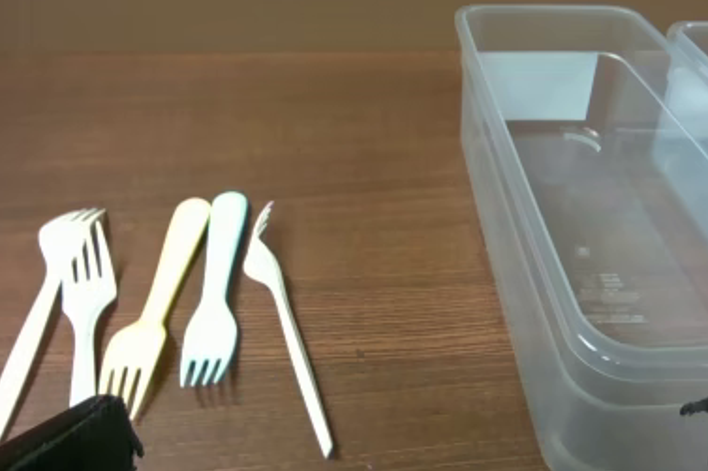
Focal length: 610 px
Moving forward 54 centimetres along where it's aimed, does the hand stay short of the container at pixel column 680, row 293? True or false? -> False.
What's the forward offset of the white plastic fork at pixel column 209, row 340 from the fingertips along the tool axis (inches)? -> About 6.7 inches.
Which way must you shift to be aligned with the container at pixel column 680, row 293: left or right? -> Right.
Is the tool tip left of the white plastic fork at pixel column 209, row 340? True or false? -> False.
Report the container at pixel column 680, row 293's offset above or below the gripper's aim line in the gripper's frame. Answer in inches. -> Down: 4.8 inches.
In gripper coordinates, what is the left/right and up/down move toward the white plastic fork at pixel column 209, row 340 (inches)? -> Left: 4.2 inches, down: 4.6 inches.
